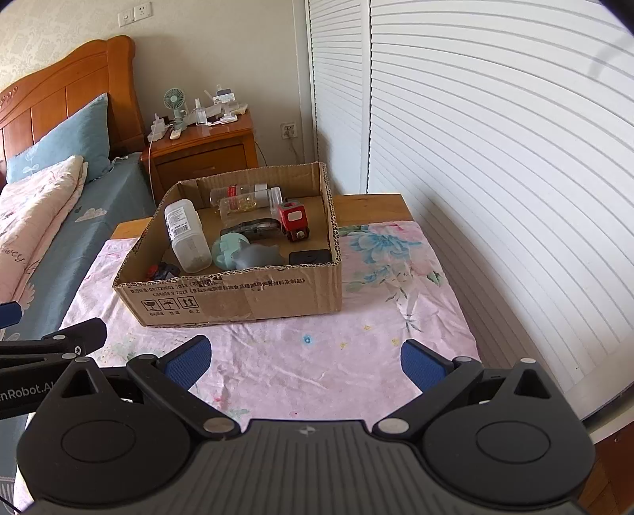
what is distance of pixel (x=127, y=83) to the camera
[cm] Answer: Roughly 93.6 cm
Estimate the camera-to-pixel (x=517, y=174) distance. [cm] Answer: Roughly 30.6 cm
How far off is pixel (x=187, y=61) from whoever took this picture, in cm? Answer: Roughly 108.4 cm
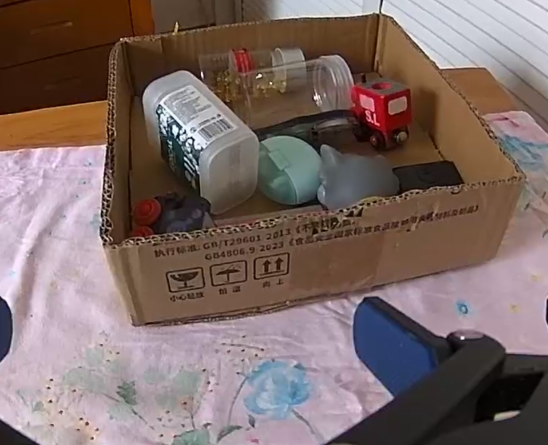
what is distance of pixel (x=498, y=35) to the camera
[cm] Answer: Roughly 62.5 cm
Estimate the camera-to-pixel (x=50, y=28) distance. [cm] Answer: Roughly 104.7 cm
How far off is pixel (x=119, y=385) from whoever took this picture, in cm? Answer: Roughly 29.3 cm
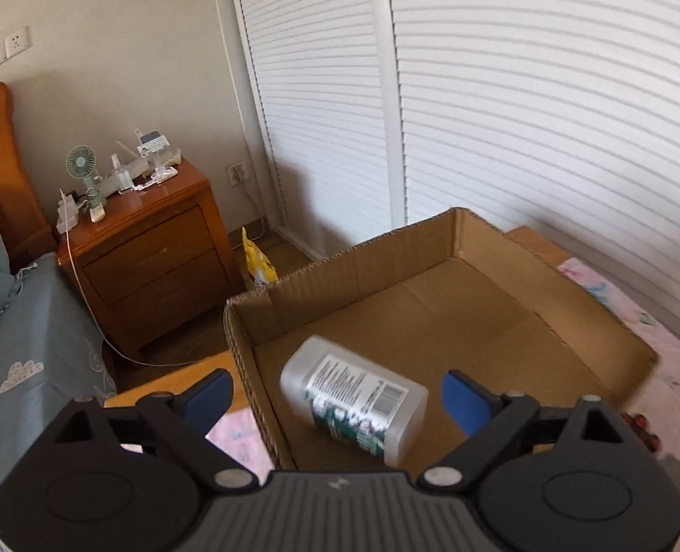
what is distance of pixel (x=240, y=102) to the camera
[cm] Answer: Roughly 121.6 cm
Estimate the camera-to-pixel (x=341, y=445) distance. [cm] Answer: Roughly 23.2 cm
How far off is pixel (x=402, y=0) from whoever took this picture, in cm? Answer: Roughly 47.6 cm
